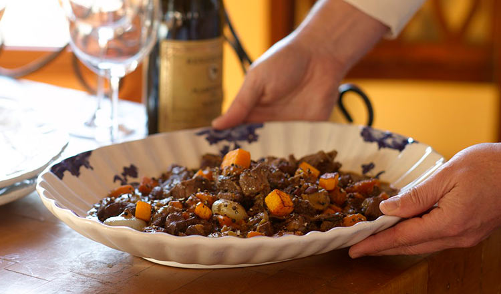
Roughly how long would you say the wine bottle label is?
107 mm
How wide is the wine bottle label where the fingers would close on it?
75 mm
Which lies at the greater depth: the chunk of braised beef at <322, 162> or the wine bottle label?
The wine bottle label
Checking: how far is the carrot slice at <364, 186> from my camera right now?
916 mm
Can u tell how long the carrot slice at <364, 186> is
33 mm
